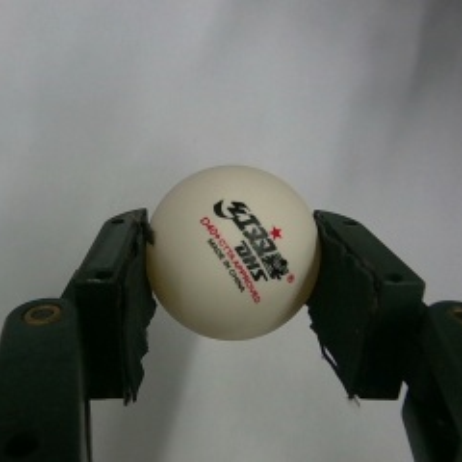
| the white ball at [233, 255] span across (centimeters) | 3.3 |
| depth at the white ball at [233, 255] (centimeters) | 7.1 |
